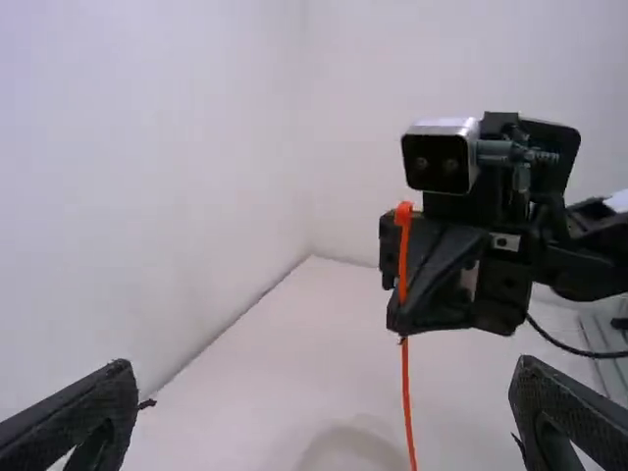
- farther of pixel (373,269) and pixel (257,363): pixel (373,269)
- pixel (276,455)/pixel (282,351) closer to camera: pixel (276,455)
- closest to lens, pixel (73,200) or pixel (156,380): pixel (73,200)
